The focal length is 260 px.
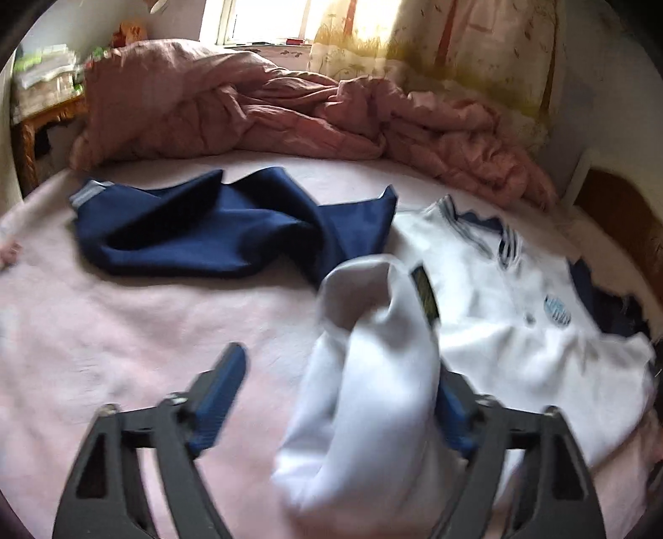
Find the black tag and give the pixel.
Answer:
(425, 291)

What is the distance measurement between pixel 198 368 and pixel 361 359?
114mm

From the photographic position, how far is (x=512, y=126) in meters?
0.805

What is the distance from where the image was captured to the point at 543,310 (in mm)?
270

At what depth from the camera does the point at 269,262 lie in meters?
0.235

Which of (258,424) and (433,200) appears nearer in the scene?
(258,424)

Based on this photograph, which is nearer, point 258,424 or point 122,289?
point 258,424

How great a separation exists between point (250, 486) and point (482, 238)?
44.9 cm

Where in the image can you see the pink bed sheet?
(98, 333)

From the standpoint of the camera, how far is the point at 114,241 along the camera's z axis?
0.189 meters

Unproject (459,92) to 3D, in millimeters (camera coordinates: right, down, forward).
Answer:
(542, -751, 804)

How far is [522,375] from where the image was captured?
159 millimetres

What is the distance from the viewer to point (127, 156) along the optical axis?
0.372 meters

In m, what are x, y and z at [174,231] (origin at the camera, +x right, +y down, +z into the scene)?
(-0.164, -0.041, 0.232)

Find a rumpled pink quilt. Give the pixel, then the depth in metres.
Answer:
[267,114], 0.458 metres

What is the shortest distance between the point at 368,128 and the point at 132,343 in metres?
0.637

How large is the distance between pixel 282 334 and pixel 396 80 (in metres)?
1.090

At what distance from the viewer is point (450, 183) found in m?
0.574

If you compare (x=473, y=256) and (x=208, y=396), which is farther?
(x=473, y=256)

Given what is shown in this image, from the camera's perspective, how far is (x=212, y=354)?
157mm
